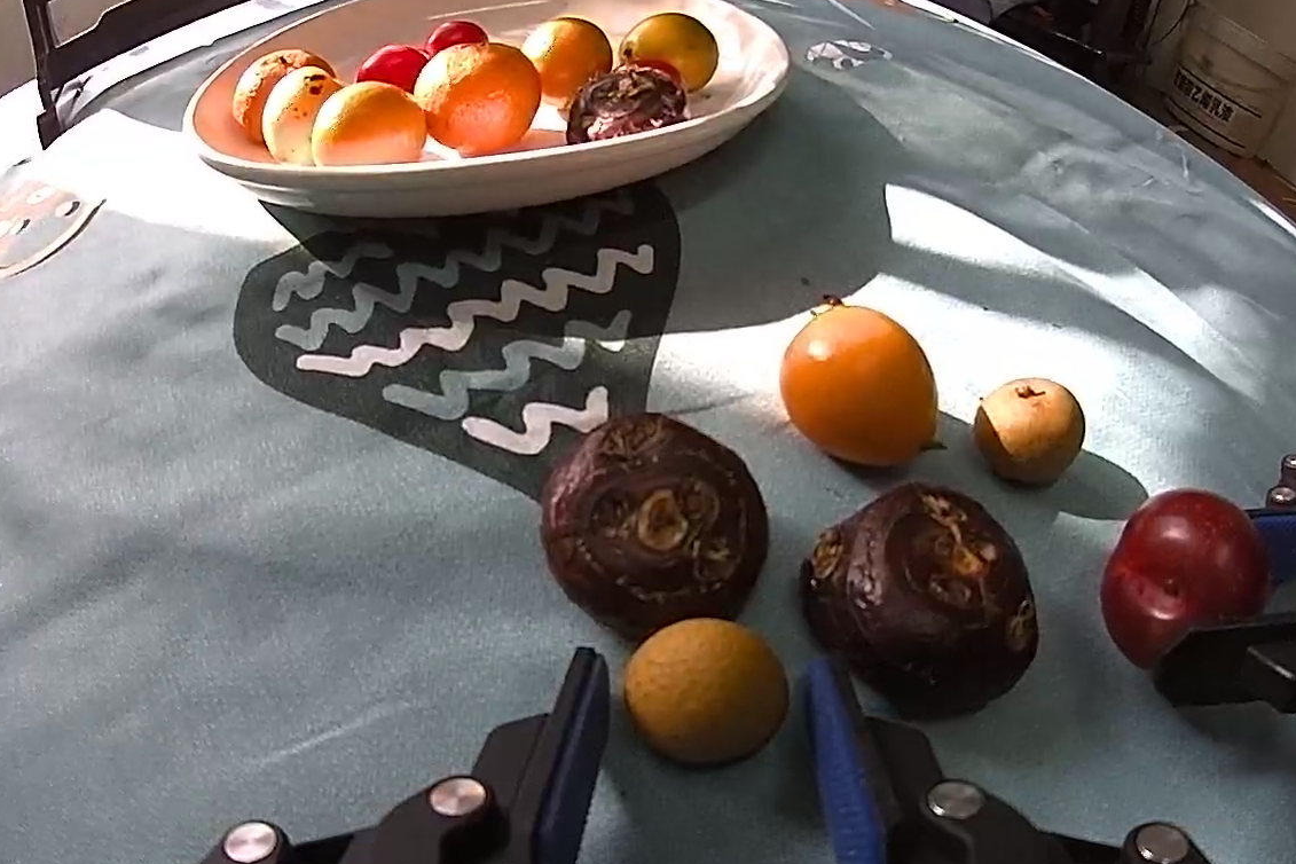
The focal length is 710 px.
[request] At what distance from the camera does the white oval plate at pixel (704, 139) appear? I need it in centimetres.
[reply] 20.4
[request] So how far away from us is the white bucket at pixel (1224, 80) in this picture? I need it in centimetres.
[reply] 87.1
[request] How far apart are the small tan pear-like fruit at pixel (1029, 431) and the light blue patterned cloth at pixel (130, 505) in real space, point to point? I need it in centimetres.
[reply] 22.5
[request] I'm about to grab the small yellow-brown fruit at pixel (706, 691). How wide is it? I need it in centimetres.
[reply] 2.7
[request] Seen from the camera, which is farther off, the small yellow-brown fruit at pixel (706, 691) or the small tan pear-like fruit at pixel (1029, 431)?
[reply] small tan pear-like fruit
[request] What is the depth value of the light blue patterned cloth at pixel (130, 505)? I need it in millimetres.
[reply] 136
